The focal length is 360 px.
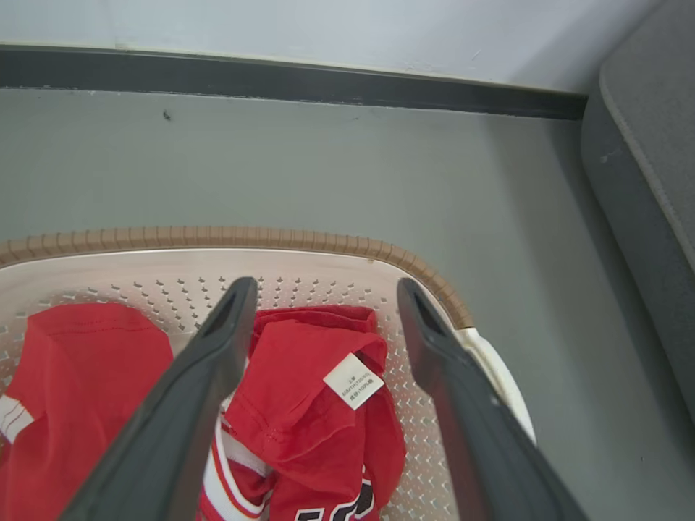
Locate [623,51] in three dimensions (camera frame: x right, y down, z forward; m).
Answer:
(0.306, -0.232, 0.397)

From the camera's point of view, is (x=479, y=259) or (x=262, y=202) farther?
(x=479, y=259)

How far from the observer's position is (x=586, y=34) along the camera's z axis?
450mm

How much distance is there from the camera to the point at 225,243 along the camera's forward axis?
0.705 ft

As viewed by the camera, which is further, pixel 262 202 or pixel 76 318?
pixel 262 202

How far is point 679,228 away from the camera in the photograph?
35.1 cm

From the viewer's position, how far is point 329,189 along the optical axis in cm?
39.9

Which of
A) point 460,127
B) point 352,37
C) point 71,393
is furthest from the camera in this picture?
point 460,127

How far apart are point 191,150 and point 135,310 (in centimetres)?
20.1

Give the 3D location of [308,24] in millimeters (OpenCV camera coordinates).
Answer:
(-41, -255, 380)

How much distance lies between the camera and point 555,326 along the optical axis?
427 mm

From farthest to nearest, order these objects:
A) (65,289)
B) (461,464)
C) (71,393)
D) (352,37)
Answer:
(352,37) > (65,289) > (71,393) > (461,464)

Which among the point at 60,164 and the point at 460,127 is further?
the point at 460,127

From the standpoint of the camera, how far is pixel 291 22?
0.375 m

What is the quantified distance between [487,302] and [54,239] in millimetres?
403

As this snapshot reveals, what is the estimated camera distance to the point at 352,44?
41.3 cm

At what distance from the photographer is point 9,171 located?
12.00 inches

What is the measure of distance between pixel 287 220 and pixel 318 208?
0.038m

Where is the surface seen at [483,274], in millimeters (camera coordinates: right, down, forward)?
(162, 17, 422)

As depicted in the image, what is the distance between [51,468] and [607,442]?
1.688 ft

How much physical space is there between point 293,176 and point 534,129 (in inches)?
14.80

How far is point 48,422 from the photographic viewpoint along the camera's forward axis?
0.161 m

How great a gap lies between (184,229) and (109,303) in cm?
7.4
